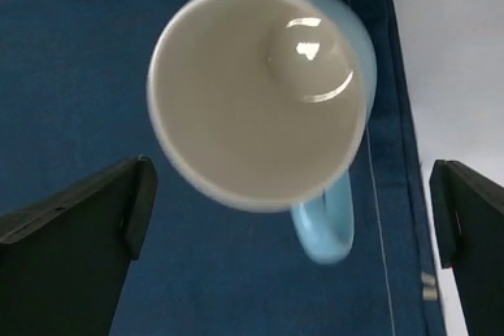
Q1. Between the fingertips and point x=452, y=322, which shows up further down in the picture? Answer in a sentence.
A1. In the picture, point x=452, y=322 appears further down.

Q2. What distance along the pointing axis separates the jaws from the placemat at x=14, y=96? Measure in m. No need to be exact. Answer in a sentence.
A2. Only counting the approach direction, the placemat is forward of the fingertip plane by 0.13 meters.

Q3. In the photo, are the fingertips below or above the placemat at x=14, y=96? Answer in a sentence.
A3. The fingertips appear below the placemat at x=14, y=96 in the photo.

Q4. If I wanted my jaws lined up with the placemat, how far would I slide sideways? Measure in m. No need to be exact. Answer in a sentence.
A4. With respect to the gripper tips, the lateral displacement of the placemat is 0.18 meters left.

